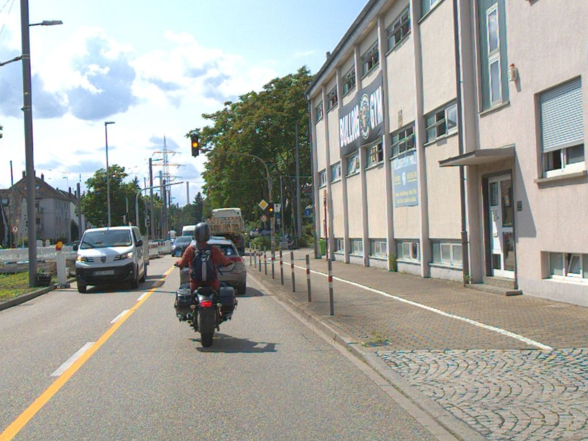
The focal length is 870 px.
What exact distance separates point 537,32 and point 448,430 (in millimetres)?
10670

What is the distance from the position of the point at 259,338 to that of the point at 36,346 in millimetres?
3260

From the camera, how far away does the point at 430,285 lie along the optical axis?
810 inches

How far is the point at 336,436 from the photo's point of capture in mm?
6720

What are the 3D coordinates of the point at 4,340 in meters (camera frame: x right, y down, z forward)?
(-4.60, 1.82, 13.44)

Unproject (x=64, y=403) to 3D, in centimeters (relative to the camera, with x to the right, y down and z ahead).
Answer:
(-210, 160, 779)

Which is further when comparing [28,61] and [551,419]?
[28,61]

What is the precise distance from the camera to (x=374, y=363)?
1009 cm

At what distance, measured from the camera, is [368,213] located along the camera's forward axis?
32.2 meters

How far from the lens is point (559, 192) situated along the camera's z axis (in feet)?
50.3

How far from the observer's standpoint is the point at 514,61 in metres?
17.1

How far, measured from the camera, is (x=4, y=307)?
836 inches

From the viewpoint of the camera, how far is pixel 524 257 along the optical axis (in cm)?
1704

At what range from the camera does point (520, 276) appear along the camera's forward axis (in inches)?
688

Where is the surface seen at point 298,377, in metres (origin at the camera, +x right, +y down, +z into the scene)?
(0.05, 1.59, 9.18)

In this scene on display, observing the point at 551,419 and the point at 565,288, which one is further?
the point at 565,288

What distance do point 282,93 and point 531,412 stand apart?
7313cm

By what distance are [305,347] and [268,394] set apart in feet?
11.0

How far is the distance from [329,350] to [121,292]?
50.7 feet

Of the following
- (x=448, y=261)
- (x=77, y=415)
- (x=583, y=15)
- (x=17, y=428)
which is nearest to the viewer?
(x=17, y=428)

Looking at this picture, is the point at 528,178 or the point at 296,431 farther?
the point at 528,178

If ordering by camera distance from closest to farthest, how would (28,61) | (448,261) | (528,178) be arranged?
(528,178) < (448,261) < (28,61)

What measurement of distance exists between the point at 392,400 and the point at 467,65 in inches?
514
